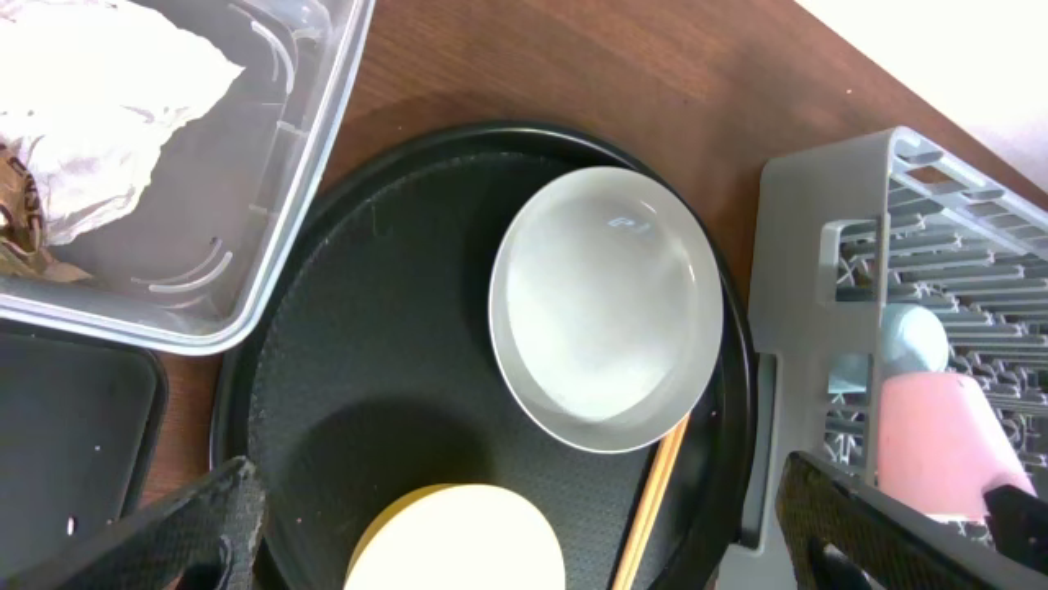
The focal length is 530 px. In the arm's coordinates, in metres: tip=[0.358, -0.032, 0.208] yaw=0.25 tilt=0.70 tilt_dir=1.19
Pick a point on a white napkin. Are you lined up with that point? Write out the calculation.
White napkin: pixel (99, 99)
Where the gripper would land if lowered straight down: (346, 388)
Gap right in the image: about -0.110 m
Gap up in the image: about 0.125 m
Image right, in the arm's axes = (cos(yaw), sin(yaw)) = (cos(0.25), sin(0.25)) = (0.969, 0.247)
Image up, in the arm's axes = (-sin(yaw), cos(yaw)) = (-0.247, 0.969)
Move = gap right * image right + gap up * image up = -0.110 * (0.969, 0.247) + 0.125 * (-0.247, 0.969) = (-0.137, 0.094) m
New position = tip + move = (0.358, -0.032) + (-0.137, 0.094) = (0.221, 0.062) m
Distance to move = sqrt((-0.137)^2 + 0.094^2) = 0.166 m
Lined up (within 0.02 m)? 0.166 >= 0.02, so no
